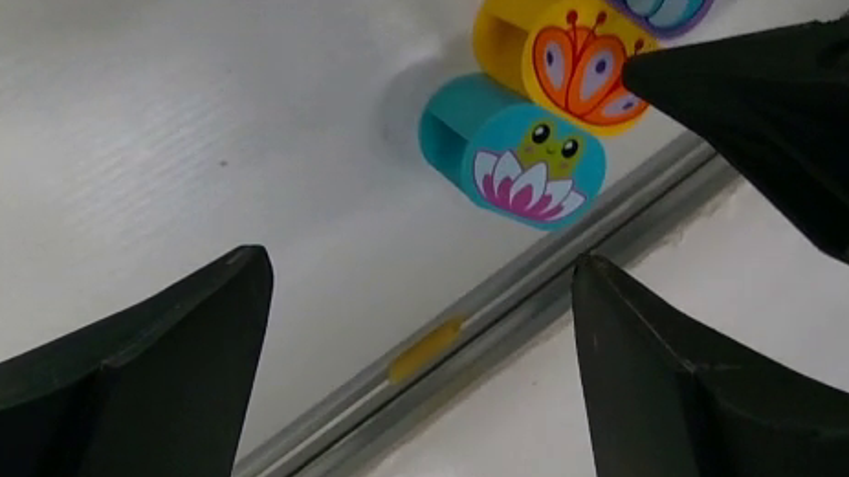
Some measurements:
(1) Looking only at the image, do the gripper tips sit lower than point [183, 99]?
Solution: Yes.
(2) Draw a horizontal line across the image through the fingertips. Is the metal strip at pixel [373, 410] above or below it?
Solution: In the image, the metal strip at pixel [373, 410] is below the fingertips.
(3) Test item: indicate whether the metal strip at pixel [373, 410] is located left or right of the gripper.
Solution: I'd say left.
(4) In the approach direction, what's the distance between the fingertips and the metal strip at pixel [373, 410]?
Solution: Estimated 3.8cm.
